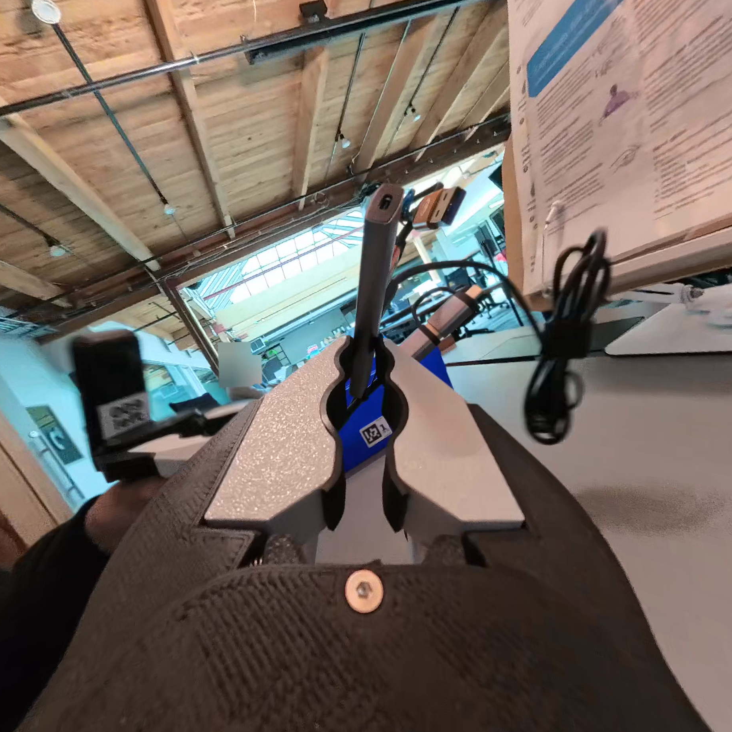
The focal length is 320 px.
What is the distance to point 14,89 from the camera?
7.170 feet

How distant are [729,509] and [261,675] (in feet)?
0.743

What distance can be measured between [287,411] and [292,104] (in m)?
4.638

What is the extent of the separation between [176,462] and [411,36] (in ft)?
16.091

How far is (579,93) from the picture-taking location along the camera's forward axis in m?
0.313

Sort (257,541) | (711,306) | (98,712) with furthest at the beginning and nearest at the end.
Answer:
1. (711,306)
2. (257,541)
3. (98,712)

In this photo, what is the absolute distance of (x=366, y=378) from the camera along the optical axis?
6.00 inches

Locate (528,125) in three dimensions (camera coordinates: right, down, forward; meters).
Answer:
(0.185, -0.276, 0.372)

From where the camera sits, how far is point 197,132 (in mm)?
2952

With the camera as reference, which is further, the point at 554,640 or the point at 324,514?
the point at 324,514

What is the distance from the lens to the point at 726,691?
0.107m

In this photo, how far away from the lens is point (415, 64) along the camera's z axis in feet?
11.824

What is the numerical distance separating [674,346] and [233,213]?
18.861ft

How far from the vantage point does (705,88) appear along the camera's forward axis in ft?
0.743

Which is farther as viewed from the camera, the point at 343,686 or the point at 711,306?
the point at 711,306

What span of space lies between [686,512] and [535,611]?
189mm

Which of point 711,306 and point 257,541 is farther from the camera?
point 711,306

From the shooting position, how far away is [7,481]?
2.165ft

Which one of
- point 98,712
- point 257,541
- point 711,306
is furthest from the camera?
point 711,306

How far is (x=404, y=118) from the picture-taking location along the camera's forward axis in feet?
16.394

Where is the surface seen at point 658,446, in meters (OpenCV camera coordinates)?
(0.195, 0.054, 0.216)

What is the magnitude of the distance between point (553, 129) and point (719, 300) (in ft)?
0.839

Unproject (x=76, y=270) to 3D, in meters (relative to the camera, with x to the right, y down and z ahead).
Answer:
(-3.945, -1.294, 4.311)
